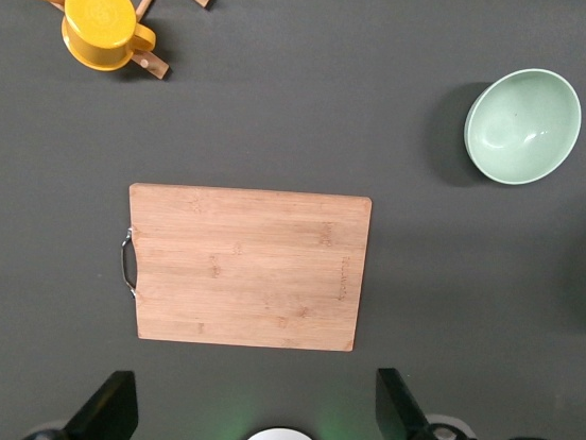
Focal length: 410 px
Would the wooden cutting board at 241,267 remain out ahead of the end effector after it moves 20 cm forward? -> yes
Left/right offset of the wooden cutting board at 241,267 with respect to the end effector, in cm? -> 5.1 cm to the left
